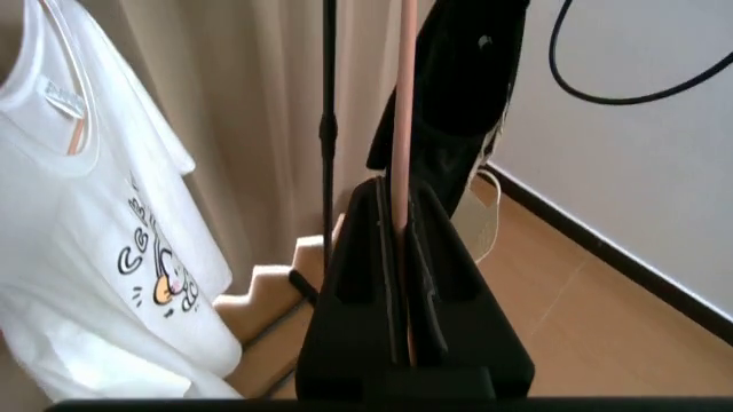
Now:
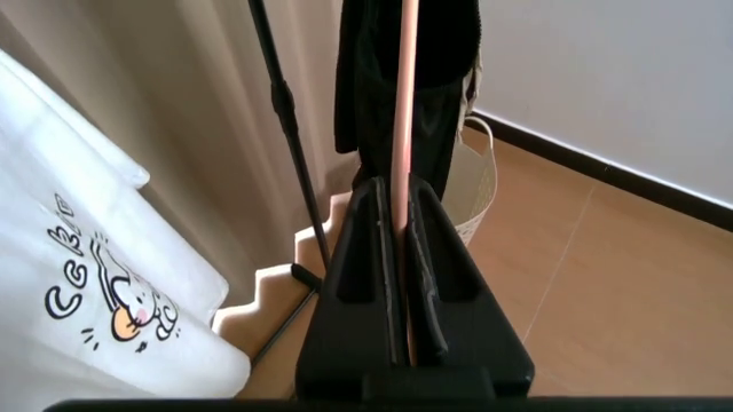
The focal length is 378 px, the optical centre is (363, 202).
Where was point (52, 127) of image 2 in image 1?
[140, 114]
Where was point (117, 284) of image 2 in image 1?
[164, 255]
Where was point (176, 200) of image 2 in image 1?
[211, 191]
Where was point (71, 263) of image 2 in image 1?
[139, 230]
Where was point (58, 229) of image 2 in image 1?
[134, 201]
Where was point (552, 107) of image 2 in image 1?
[561, 176]
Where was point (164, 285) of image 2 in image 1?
[186, 264]
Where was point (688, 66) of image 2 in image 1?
[687, 169]
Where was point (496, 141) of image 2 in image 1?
[503, 196]
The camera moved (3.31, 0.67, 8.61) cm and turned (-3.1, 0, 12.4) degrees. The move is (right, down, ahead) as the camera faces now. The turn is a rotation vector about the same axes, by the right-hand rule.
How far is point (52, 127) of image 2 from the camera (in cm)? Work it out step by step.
In image 1: (140, 114)
Lens distortion: small
Without the rotation = (140, 114) rotated by (3.1, 0, -12.4) degrees = (122, 143)
Disparity in x = 122 − 52 = 70 px
Pixels from centre = 122 − 363 = -241 px
Depth = (focal length × move right − pixels from centre × move ahead) ÷ disparity = (378 × 3.31 − (-241) × 8.61) ÷ 70 = (1251.18 − (-2075.01)) ÷ 70 = 3326.19 ÷ 70 = 47.5 cm
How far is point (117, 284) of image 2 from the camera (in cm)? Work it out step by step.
In image 1: (164, 255)
Lens distortion: small
Without the rotation = (164, 255) rotated by (3.1, 0, -12.4) degrees = (179, 275)
Disparity in x = 179 − 117 = 62 px
Pixels from centre = 179 − 363 = -184 px
Depth = (focal length × move right − pixels from centre × move ahead) ÷ disparity = (378 × 3.31 − (-184) × 8.61) ÷ 62 = (1251.18 − (-1584.24)) ÷ 62 = 2835.42 ÷ 62 = 45.7 cm
